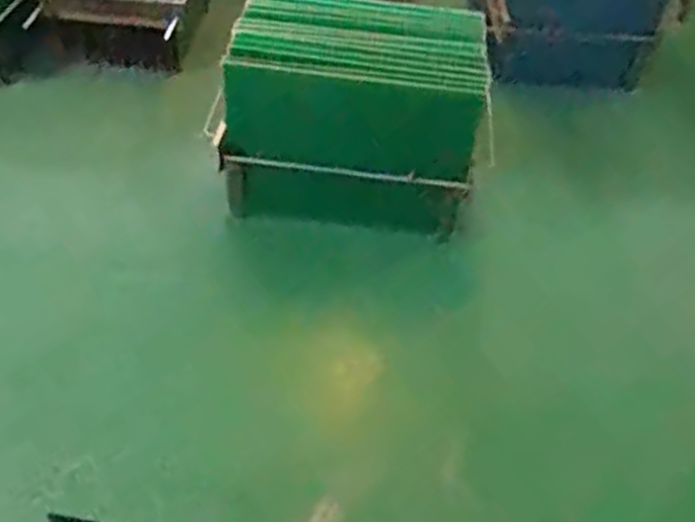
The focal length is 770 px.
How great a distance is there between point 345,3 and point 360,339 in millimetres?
802

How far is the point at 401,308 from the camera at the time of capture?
1917 mm

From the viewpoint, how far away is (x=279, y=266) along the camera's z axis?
191.9 cm

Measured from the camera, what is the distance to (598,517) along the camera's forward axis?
1.84m

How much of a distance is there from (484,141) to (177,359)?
886mm

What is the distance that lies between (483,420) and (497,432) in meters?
0.04

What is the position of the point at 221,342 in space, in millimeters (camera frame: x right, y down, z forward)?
(-303, 196, 1852)

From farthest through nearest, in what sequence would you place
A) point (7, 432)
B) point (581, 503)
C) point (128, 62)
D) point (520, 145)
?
point (520, 145), point (128, 62), point (581, 503), point (7, 432)

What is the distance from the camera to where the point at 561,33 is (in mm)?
2626

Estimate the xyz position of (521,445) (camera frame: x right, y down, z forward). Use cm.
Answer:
(42.5, 44.9, 189.4)

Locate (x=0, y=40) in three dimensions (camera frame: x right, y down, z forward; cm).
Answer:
(-97.8, -62.0, 216.0)

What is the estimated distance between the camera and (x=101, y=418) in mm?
1726

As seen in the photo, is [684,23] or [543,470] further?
[684,23]

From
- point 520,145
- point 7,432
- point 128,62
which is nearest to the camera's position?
point 7,432

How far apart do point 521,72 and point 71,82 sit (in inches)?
58.04

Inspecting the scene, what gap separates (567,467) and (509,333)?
35.9 centimetres

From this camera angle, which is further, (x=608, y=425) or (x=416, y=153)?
(x=608, y=425)

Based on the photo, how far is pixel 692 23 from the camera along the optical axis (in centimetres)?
242.6

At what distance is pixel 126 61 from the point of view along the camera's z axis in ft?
7.43

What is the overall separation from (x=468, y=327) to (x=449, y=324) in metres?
0.06

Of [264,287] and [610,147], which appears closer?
[264,287]

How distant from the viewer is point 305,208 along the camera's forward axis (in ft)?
6.37

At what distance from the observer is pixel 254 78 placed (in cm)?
175.5
